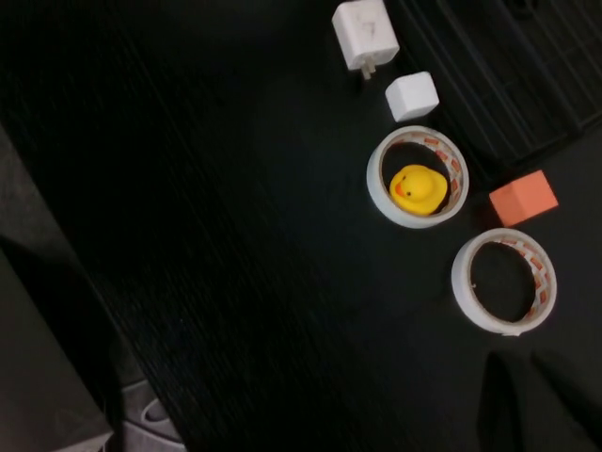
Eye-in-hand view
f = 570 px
As far as I can tell, the point at [526, 407] is 3.6 in from the camera.
As far as I can tell, the point at [448, 201] is 20.8 in from the camera.
As far as I can tell, the point at [537, 282] is 21.1 in from the camera.
As far as I can tell, the point at [576, 263] is 21.9 in from the camera.
As far as I can tell, the point at [568, 278] is 21.6 in from the camera.
As far as I can tell, the point at [499, 293] is 20.7 in from the camera.
The point at [429, 180] appears at a camera distance of 19.5 in.
As the crow flies, the point at [499, 293] to the point at [448, 201] is 3.8 in.
